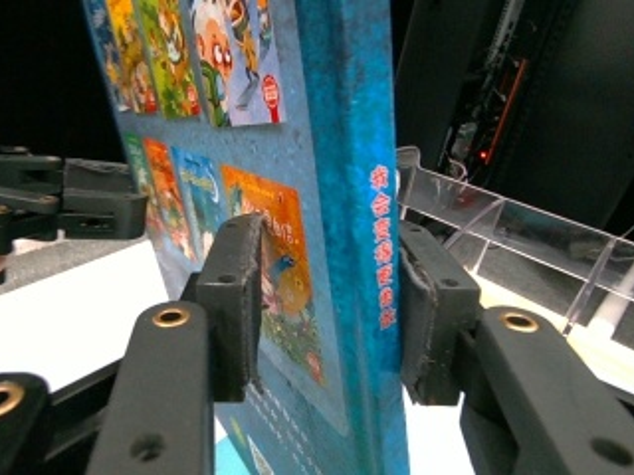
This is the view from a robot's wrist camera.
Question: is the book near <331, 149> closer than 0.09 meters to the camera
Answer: Yes.

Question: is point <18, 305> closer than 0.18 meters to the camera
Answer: No.

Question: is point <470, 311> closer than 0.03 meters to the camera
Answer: No.

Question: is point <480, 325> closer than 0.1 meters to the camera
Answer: Yes.

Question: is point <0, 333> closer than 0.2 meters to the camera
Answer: No.

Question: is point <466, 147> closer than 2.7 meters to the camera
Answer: Yes.

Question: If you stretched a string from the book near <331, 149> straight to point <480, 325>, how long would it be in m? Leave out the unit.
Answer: 0.039

